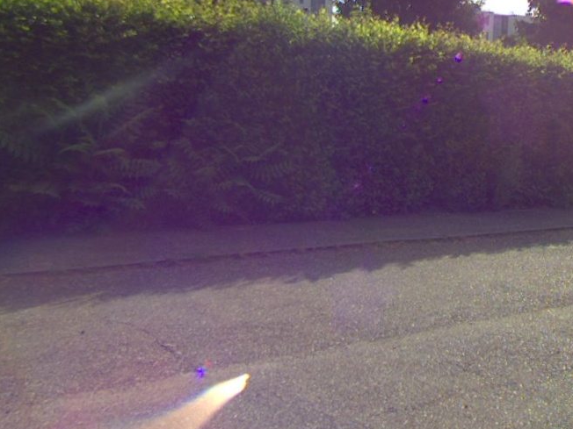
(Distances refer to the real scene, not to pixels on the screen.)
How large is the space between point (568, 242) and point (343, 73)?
3.23m

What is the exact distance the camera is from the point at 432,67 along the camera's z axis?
11.0 m

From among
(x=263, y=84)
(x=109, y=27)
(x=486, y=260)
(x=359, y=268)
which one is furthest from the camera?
(x=263, y=84)

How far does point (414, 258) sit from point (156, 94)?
3.09 metres

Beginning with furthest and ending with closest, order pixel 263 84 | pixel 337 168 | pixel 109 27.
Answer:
pixel 337 168, pixel 263 84, pixel 109 27

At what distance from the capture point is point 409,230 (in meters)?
9.34

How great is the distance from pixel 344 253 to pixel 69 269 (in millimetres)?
2461

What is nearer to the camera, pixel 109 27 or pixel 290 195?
pixel 109 27

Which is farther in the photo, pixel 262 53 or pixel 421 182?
pixel 421 182

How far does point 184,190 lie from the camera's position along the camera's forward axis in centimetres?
892

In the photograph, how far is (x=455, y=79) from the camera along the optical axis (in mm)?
11267

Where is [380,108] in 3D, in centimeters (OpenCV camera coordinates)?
(115, -125, 1056)

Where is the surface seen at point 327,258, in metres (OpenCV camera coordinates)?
(0.38, 0.38, 7.93)

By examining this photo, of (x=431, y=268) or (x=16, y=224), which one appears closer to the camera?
(x=431, y=268)

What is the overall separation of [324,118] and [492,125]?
301cm

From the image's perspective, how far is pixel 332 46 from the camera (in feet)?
33.9

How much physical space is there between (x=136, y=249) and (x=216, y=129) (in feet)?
7.07

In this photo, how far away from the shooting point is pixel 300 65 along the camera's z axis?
390 inches

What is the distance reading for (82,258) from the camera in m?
7.27

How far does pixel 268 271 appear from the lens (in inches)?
286

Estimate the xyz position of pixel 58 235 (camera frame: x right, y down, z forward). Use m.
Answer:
(-2.03, 0.17, 8.17)

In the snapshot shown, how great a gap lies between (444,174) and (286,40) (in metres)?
3.04

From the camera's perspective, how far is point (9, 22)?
26.5ft
